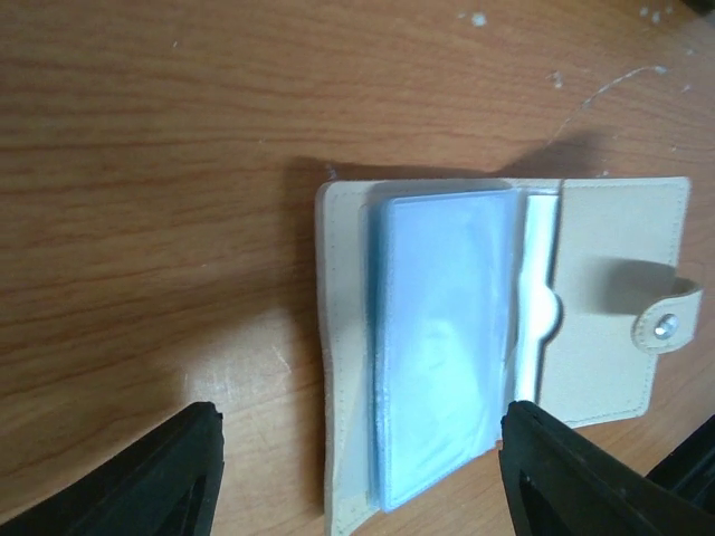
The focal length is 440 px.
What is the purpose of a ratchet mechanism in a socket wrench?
It allows the handle to swing back freely while the socket turns the fastener in only one direction.

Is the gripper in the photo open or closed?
It is open.

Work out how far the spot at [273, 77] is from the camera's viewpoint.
The camera is separated from the spot at [273, 77] by 10.3 centimetres.

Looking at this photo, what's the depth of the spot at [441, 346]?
The estimated depth of the spot at [441, 346] from the camera is 13.1 centimetres.

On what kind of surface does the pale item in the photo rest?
A brown wood-grain surface.

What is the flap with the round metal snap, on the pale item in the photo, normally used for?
It is normally used to fasten the item shut so that it does not fall open.

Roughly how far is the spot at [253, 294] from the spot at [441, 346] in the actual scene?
The distance separating the spot at [253, 294] and the spot at [441, 346] is roughly 5.9 centimetres.

